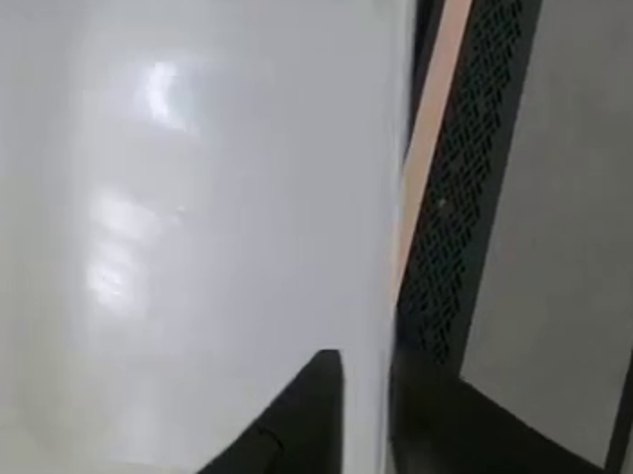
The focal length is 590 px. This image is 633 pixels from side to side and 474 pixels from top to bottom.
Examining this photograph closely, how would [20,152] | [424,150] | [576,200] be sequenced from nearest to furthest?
[20,152] < [424,150] < [576,200]

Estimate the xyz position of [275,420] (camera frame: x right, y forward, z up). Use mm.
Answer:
(-5, 74, -24)

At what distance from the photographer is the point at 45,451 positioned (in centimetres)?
19.2

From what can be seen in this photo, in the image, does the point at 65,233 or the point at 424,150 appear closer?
the point at 65,233

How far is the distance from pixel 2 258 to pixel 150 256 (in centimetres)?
5.0

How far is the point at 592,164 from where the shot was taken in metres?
1.489

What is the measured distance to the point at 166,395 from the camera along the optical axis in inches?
8.48

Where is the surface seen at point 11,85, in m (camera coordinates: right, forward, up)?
(-0.104, 0.199, 0.051)

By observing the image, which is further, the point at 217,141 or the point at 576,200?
the point at 576,200

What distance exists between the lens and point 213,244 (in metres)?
0.222

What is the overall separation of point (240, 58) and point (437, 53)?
0.460 feet

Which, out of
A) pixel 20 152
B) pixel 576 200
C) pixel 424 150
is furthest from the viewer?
pixel 576 200

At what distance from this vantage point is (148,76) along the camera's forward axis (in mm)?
218

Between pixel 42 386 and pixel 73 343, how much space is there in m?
0.018

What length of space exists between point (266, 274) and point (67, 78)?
100mm

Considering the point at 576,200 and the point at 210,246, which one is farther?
the point at 576,200

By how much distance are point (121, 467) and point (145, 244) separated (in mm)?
81

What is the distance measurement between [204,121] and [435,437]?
17.5 cm

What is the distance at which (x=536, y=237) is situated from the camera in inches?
55.14

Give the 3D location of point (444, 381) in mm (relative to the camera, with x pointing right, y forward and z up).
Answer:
(19, 88, -22)

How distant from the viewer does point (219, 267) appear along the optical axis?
0.220 meters

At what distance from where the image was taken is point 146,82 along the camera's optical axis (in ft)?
0.716

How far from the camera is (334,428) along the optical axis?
7.5 cm
